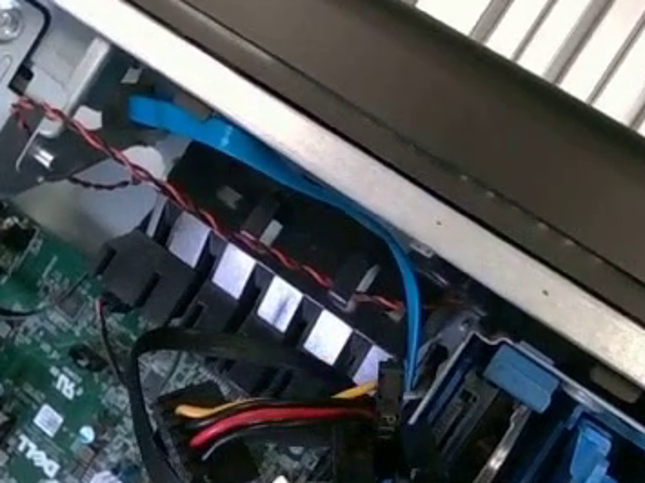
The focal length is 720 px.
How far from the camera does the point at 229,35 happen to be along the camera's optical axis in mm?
178

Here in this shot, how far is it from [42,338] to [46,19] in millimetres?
159

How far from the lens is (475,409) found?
17.5cm

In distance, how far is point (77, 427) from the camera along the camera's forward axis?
345 millimetres

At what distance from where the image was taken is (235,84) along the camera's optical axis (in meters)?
0.177

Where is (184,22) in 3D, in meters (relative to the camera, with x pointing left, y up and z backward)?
(0.035, 0.055, -0.182)

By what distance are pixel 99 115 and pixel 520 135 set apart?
118 mm

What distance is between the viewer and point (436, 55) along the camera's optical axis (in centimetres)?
16.5

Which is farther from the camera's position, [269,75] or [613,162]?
[269,75]

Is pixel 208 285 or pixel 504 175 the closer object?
pixel 504 175

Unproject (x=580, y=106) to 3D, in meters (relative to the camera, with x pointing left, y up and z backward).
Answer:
(-0.059, 0.031, -0.162)

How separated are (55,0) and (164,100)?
0.127ft

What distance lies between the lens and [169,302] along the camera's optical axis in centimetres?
25.8

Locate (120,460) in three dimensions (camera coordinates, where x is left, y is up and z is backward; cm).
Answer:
(9.6, -10.4, -33.9)

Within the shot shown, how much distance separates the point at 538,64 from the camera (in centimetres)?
33.5

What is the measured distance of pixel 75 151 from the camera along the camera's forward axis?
210 mm

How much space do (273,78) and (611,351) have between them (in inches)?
3.93

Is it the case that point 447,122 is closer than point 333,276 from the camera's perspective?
Yes

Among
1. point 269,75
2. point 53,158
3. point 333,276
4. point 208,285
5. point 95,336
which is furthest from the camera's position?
point 95,336

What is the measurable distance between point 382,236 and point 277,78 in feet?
0.238

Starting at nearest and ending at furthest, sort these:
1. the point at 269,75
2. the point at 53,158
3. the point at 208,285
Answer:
1. the point at 269,75
2. the point at 53,158
3. the point at 208,285

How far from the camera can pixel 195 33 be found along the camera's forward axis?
0.181m

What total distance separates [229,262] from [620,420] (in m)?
0.135
